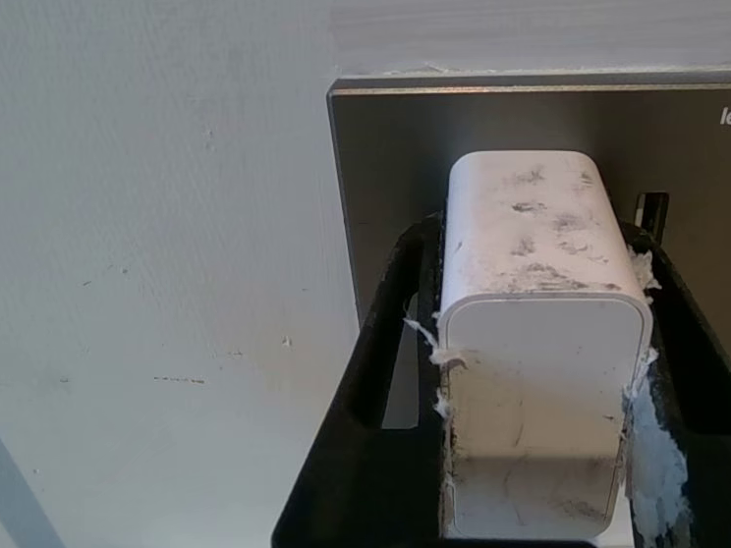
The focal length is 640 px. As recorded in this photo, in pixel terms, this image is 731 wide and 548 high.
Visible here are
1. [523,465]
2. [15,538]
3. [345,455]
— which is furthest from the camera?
[15,538]

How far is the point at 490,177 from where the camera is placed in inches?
4.43

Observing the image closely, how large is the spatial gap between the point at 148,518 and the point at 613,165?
6.98 inches

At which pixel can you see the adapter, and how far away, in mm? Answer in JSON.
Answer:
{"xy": [543, 337], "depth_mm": 88}

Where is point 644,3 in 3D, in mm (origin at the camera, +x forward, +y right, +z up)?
(108, 50, 49)

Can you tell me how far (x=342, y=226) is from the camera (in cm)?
14.3

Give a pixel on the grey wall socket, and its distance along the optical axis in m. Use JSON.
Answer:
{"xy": [571, 135], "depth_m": 0.116}

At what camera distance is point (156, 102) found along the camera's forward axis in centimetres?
13.3

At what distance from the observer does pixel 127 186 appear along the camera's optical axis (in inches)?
5.71

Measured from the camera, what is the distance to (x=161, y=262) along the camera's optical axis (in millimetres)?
155

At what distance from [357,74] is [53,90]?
0.06 meters

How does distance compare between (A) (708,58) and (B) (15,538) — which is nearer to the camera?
(A) (708,58)

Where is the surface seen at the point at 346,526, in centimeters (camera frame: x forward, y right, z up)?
(6.8, -0.2, -2.6)

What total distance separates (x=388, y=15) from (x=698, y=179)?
6.7 cm

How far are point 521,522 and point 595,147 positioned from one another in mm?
69

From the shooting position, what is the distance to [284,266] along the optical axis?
15.1cm

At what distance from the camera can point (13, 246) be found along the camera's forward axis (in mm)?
158

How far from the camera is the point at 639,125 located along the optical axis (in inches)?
4.45

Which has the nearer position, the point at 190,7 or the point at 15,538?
the point at 190,7
